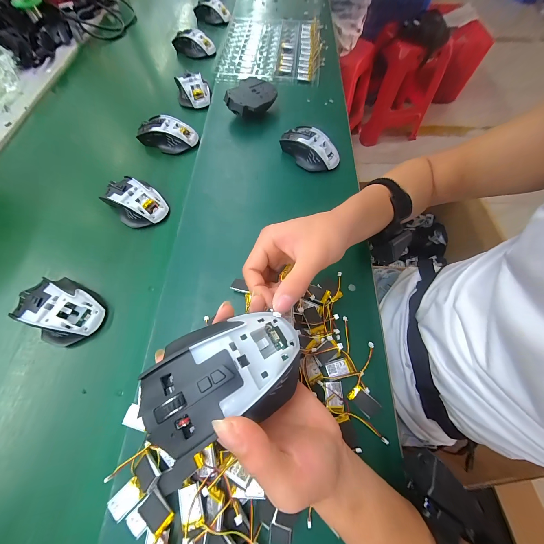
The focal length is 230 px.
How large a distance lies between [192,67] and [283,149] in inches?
17.63

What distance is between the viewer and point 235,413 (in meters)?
0.14

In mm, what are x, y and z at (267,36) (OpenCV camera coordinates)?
(-13, -660, 652)

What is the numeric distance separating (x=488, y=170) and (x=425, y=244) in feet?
2.80

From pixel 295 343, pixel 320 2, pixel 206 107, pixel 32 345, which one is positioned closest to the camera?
pixel 295 343

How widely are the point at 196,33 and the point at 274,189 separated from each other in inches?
21.08

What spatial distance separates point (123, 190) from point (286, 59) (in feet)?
1.74

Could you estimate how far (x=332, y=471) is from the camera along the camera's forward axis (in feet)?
0.51

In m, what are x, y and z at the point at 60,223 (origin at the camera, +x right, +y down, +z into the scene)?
(-0.816, -0.188, 0.900)

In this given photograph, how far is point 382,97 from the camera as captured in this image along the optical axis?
4.658 ft

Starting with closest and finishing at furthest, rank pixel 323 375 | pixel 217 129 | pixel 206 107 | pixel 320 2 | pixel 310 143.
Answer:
1. pixel 323 375
2. pixel 310 143
3. pixel 217 129
4. pixel 206 107
5. pixel 320 2

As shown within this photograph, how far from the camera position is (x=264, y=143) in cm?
46.2

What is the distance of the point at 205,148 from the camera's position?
437 mm

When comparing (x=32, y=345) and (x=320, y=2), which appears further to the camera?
(x=320, y=2)

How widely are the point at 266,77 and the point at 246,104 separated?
18.0cm

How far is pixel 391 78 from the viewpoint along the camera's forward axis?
1300mm

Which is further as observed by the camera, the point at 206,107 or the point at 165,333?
the point at 206,107

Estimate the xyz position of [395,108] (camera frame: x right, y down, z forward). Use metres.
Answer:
(0.817, -1.074, 1.533)

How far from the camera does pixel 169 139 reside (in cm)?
43.8

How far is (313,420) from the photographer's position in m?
0.19

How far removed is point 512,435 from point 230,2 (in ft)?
4.32

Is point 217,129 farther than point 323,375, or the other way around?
point 217,129

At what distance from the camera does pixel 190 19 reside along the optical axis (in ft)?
2.43
